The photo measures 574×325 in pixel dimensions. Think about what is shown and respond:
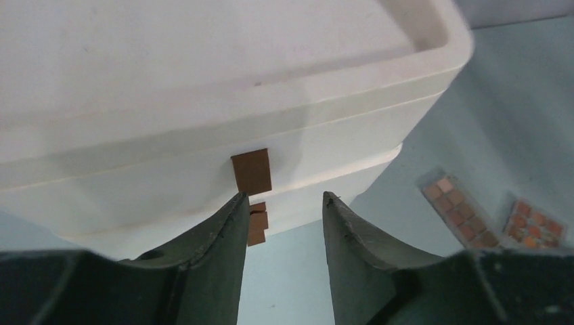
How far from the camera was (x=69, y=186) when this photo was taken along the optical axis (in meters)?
0.144

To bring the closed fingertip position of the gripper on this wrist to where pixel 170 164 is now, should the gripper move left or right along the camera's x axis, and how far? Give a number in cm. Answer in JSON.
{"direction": "left", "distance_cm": 6.1}

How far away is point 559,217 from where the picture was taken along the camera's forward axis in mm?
396

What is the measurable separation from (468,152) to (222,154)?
0.408m

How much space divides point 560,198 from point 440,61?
1.345 feet

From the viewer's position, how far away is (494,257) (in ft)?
0.110

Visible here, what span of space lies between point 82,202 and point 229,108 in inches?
3.99

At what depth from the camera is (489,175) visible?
0.416 m

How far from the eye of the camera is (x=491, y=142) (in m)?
0.444

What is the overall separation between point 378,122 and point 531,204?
0.362m

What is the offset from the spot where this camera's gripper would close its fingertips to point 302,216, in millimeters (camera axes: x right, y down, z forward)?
(17, 39, 162)

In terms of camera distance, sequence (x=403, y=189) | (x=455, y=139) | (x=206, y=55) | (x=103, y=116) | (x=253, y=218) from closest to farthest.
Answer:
1. (x=103, y=116)
2. (x=206, y=55)
3. (x=253, y=218)
4. (x=403, y=189)
5. (x=455, y=139)

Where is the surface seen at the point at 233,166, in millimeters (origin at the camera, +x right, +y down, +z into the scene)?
(-33, 2, 171)

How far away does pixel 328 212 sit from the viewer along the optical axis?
0.124m

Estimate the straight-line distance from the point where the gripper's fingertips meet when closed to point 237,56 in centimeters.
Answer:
7.8

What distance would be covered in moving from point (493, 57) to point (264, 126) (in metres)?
0.580

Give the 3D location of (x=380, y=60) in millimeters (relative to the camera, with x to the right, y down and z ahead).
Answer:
(51, -57, 161)

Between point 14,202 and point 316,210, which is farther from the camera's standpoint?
point 316,210

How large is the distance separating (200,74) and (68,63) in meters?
0.064

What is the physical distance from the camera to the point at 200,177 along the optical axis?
173 mm

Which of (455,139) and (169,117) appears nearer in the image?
(169,117)

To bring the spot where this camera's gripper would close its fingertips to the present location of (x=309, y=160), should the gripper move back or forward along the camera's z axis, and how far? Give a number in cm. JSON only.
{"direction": "forward", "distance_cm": 4.6}

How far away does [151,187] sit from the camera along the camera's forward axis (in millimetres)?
166

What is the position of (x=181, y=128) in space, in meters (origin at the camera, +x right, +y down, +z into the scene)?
(-0.049, -0.016, 0.132)

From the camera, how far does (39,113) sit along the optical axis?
5.02 inches

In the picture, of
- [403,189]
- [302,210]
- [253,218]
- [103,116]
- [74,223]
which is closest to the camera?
[103,116]

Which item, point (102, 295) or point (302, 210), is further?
point (302, 210)
